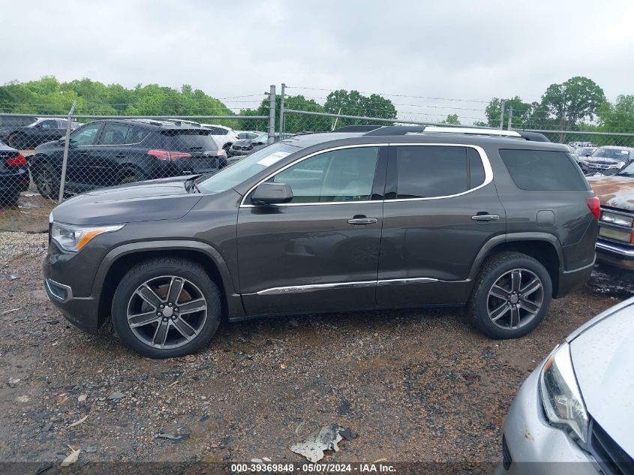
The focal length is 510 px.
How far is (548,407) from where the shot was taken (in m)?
2.16

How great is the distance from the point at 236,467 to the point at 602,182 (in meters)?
5.79

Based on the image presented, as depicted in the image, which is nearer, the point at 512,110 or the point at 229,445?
the point at 229,445

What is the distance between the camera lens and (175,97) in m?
39.6

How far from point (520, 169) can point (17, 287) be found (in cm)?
514

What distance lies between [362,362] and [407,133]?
195 centimetres

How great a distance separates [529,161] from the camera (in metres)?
4.47

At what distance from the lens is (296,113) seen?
336 inches

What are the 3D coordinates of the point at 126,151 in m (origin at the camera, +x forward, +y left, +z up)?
(8.51, 3.20, 1.45)

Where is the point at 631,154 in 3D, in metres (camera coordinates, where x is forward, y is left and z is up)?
(18.62, -11.55, 3.03)

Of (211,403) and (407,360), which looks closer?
(211,403)

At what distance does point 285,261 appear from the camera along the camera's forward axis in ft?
12.7

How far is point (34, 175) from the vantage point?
963 centimetres

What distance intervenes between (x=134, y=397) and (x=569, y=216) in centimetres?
376

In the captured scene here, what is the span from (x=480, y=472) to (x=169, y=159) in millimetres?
7026

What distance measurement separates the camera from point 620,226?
17.9 feet

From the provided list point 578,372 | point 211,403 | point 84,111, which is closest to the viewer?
point 578,372

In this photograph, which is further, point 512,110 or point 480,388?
point 512,110

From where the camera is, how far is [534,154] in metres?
4.48

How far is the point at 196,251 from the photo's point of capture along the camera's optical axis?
3750mm

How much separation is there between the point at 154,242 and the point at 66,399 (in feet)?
3.90

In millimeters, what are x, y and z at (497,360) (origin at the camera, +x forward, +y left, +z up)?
(4086, -1451, -991)

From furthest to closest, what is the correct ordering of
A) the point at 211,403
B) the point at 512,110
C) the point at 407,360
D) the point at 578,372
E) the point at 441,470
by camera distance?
1. the point at 512,110
2. the point at 407,360
3. the point at 211,403
4. the point at 441,470
5. the point at 578,372
